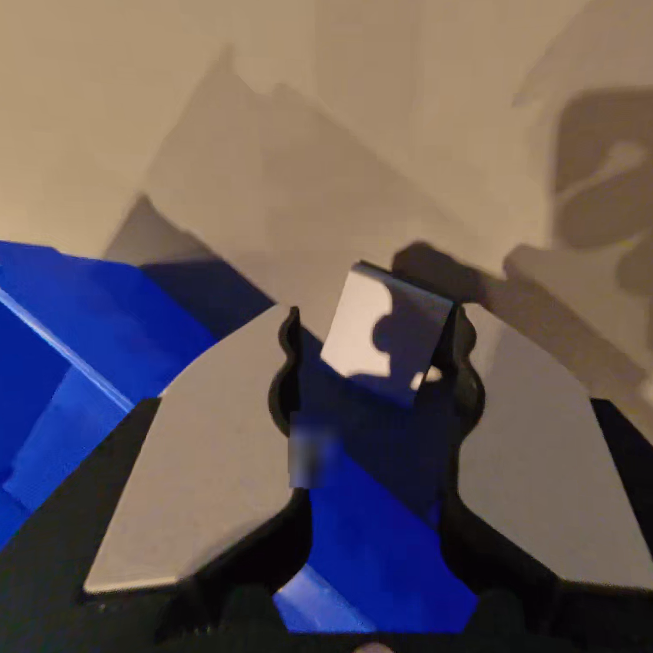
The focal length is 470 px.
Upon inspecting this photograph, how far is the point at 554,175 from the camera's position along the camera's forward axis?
0.202m

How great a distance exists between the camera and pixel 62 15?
280 mm

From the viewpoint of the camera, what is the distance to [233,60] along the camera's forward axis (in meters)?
0.250

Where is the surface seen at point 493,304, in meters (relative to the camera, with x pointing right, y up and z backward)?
(0.082, 0.010, -0.217)

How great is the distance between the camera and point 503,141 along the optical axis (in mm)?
208

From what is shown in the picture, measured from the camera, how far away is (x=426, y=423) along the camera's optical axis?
0.234 m

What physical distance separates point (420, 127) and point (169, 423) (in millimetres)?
186

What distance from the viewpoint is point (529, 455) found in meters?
0.075

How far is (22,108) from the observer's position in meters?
0.297

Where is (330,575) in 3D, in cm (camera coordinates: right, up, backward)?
(0.3, -8.4, -15.7)

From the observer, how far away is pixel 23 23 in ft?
0.949

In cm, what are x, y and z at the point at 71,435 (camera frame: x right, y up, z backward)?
(-15.2, -6.9, -31.2)

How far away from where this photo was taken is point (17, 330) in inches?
10.07
